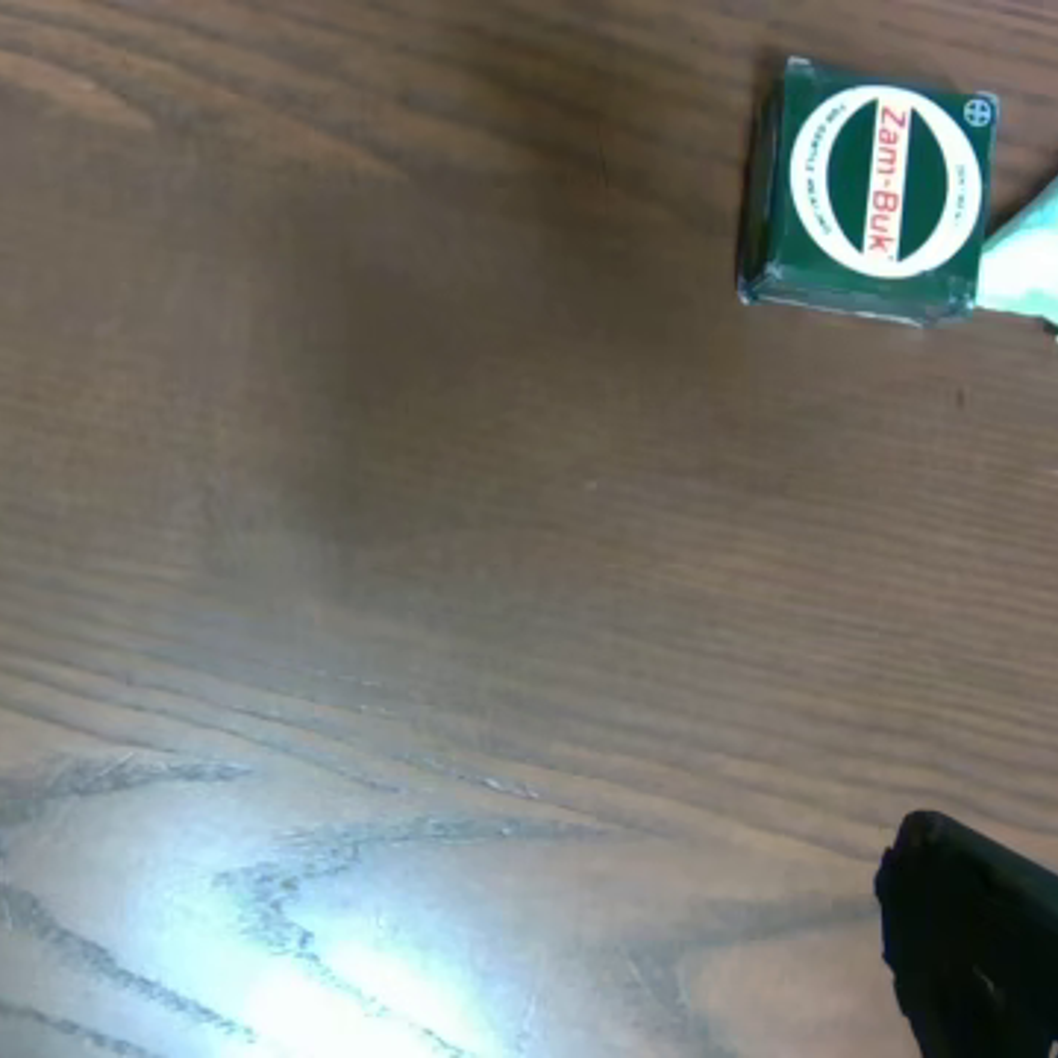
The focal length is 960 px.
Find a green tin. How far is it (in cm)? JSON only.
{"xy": [868, 166], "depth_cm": 26.5}
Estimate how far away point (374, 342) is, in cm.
28.5
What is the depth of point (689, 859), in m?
0.277
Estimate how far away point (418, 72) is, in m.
0.291
